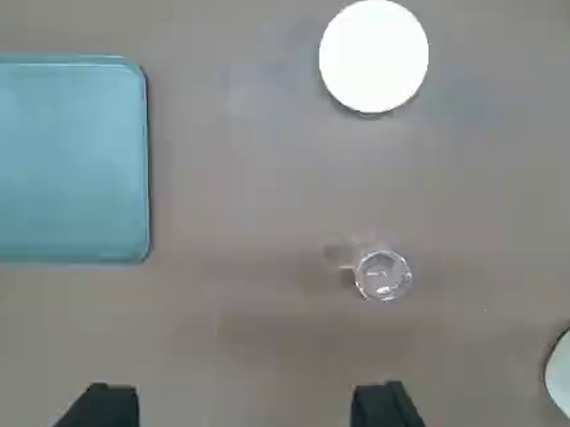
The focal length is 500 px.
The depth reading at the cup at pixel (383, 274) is 62.9 cm.
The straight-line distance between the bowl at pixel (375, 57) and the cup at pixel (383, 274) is 25.8 cm.
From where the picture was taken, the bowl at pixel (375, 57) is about 56.4 cm away.
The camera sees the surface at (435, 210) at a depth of 61.8 cm.
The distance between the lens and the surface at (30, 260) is 62.7 cm.
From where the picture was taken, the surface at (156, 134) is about 61.2 cm away.
